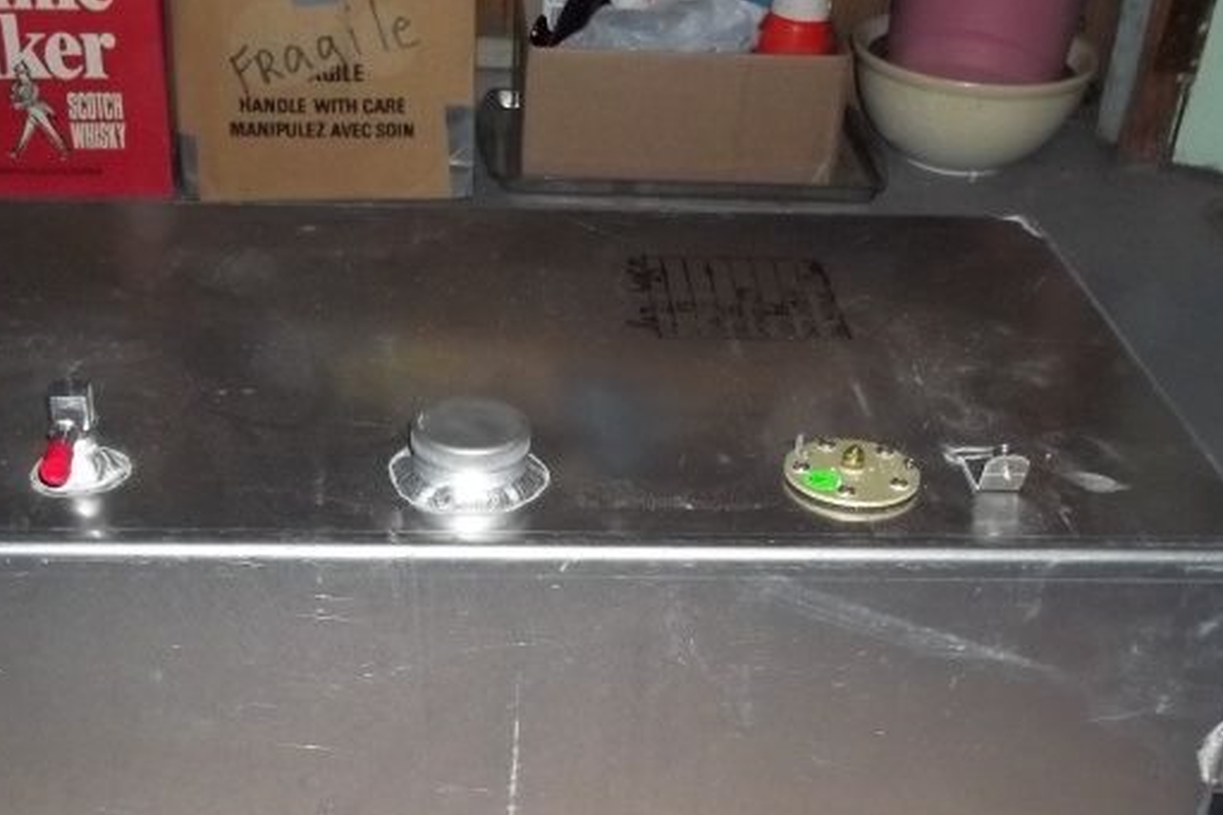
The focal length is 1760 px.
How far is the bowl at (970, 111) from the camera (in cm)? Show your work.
Edge pixels: (852, 47), (1094, 76)
Actual size ≈ 30.4 cm
Apparent size = sqrt((1094 - 852)^2 + (76 - 47)^2) = 244 px
Depth = focal length * actual size / apparent size = 1760 * 30.4 / 244 = 219.3 cm
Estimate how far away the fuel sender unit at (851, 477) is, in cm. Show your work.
Edge pixels: (782, 475), (921, 481)
Actual size ≈ 7.2 cm
Apparent size = sqrt((921 - 782)^2 + (481 - 475)^2) = 139 px
Depth = focal length * actual size / apparent size = 1760 * 7.2 / 139 = 91.2 cm
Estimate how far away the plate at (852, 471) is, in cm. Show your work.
Edge pixels: (783, 472), (921, 482)
Actual size ≈ 7.2 cm
Apparent size = sqrt((921 - 783)^2 + (482 - 472)^2) = 138 px
Depth = focal length * actual size / apparent size = 1760 * 7.2 / 138 = 91.8 cm
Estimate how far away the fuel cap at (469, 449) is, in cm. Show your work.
Edge pixels: (388, 474), (549, 474)
Actual size ≈ 8.4 cm
Apparent size = 549 - 388 = 161 px
Depth = focal length * actual size / apparent size = 1760 * 8.4 / 161 = 91.8 cm
